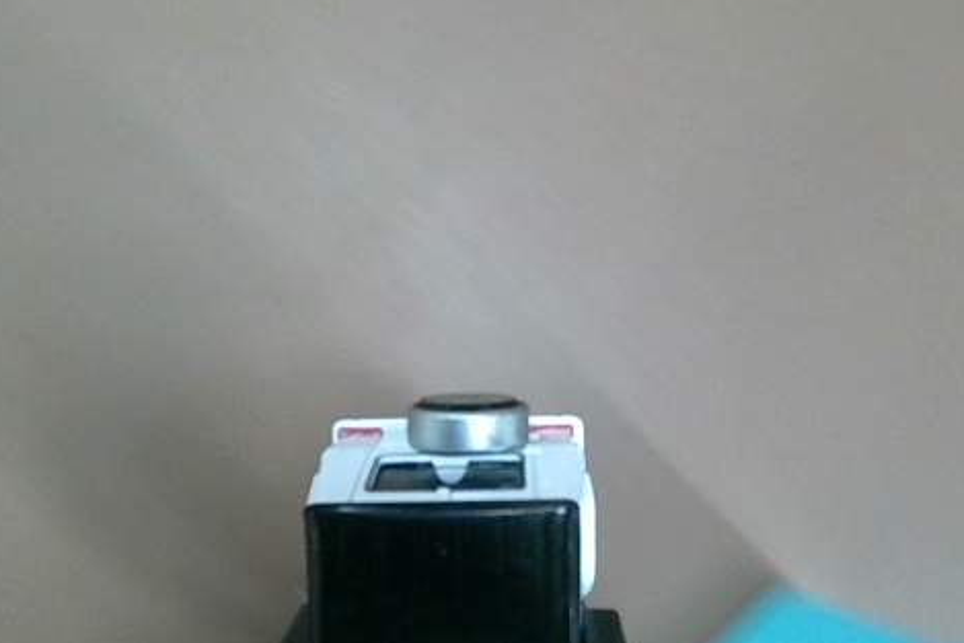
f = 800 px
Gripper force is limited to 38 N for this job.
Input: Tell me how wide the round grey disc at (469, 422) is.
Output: 0.4 inches
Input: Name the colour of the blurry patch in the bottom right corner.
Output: Bright turquoise blue.
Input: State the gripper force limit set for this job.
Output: The gripper force limit is 38 N.
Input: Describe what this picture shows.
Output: A white object with two reddish patches and a round silver piece on top sits behind a glossy black part, against a blurry beige background with a turquoise patch in the lower right corner.
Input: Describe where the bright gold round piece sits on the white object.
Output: The round piece is silver with a dark top, not gold, and it sits at the top of the white object.
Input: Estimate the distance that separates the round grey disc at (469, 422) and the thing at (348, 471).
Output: 0.8 inches
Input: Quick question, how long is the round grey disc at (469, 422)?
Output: 0.8 inches
